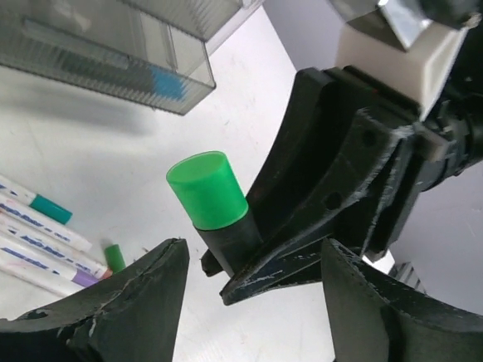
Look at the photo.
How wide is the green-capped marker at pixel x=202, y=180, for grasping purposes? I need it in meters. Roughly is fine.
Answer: 0.03 m
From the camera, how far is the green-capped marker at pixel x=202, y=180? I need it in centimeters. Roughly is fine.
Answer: 15 cm
